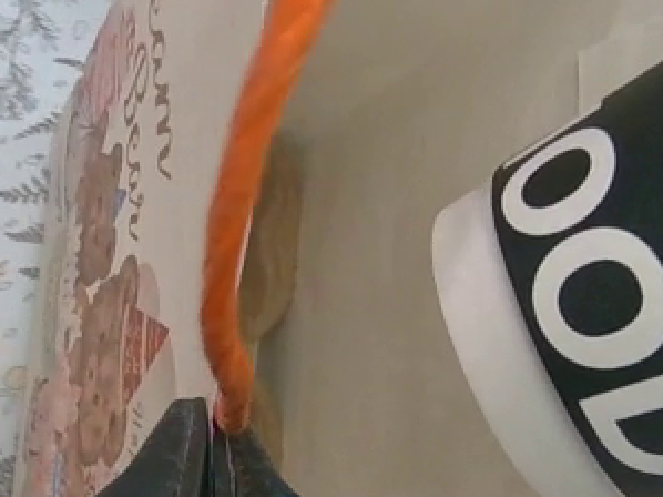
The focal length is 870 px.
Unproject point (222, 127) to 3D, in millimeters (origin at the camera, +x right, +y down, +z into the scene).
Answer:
(-18, -20, 147)

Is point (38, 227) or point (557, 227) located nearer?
point (557, 227)

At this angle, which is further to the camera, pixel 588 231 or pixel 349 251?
pixel 349 251

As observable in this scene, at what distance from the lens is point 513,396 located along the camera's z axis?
0.136 meters

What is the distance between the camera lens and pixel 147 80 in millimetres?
191

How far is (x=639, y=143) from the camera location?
126mm

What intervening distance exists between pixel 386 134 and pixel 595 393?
0.220 meters

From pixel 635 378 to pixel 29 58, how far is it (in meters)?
0.352

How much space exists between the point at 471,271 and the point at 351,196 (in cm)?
22.0

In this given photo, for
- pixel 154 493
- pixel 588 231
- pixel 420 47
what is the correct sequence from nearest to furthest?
pixel 154 493 → pixel 588 231 → pixel 420 47

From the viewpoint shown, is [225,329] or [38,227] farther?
[38,227]

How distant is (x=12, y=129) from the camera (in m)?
0.394

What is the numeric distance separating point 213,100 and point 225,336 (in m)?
0.044

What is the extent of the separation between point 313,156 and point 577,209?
0.262 meters

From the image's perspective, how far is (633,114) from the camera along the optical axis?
5.07 inches

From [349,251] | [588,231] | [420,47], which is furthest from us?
[349,251]

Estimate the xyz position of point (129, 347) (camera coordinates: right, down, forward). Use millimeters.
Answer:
(-43, 21, 181)

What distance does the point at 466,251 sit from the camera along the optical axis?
14.4 centimetres

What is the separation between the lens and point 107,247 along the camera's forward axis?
208 millimetres

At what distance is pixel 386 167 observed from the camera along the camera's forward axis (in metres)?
0.338

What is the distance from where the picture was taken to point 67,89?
16.09 inches

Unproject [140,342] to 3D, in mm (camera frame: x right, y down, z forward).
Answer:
(-39, 19, 175)
